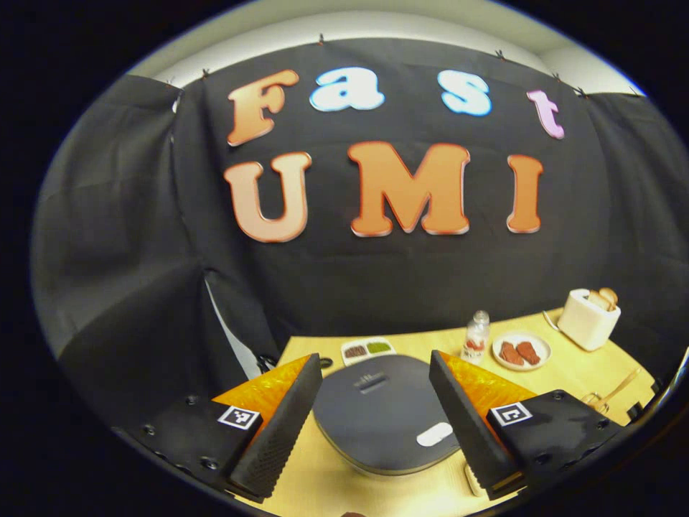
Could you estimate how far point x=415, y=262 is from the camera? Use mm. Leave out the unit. 689
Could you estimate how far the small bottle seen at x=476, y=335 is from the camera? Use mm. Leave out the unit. 456
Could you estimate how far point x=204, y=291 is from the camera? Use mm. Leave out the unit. 829
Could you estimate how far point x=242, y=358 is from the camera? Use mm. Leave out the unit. 1000
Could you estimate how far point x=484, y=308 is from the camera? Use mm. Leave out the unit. 713
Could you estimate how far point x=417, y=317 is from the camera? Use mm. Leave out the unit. 754
